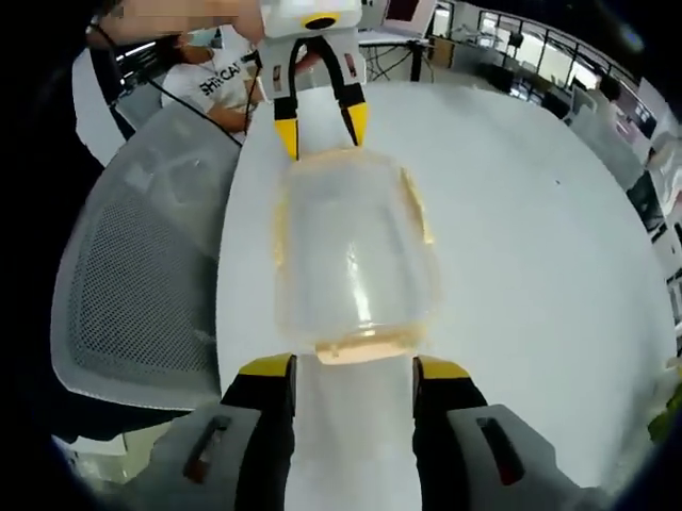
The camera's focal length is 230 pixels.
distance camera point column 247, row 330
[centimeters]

20.4 centimetres

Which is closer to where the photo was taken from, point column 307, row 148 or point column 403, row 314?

Point column 403, row 314

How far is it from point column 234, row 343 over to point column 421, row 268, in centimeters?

20.6 centimetres

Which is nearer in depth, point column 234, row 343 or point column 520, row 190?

Point column 234, row 343

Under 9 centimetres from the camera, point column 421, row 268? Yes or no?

No

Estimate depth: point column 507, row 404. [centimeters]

14.6 centimetres

